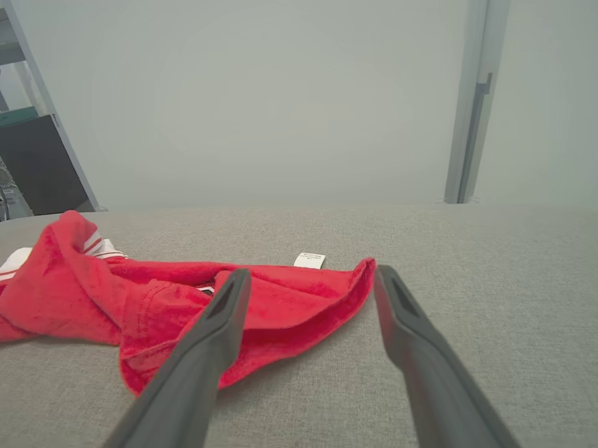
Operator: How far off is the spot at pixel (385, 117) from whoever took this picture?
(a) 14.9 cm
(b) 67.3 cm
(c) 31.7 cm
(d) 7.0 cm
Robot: b
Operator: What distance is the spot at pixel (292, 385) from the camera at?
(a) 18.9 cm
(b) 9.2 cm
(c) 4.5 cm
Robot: a
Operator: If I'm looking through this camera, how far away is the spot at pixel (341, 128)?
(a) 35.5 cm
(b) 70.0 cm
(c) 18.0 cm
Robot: b
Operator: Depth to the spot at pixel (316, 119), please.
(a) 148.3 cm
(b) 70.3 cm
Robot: b
